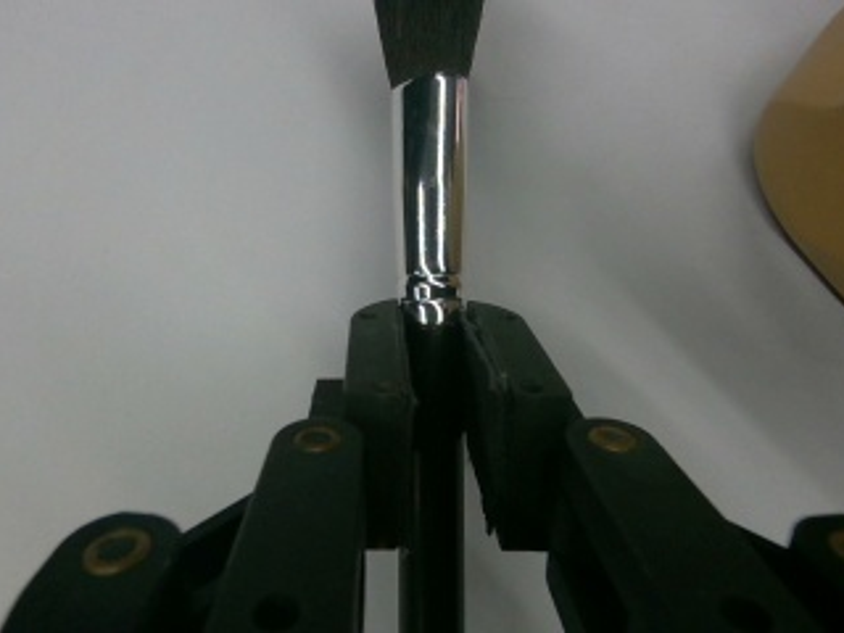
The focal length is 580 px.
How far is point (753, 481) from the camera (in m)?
0.124
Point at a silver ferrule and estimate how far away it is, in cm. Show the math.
Position in the image: (428, 98)
Edge pixels: (429, 77), (429, 323)
Apparent size = 323 - 77 = 246 px
Real size ≈ 3.7 cm
Depth = focal length × real size / apparent size = 580 × 3.7 / 246 = 8.7 cm
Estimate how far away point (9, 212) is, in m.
0.136
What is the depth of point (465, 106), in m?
0.089
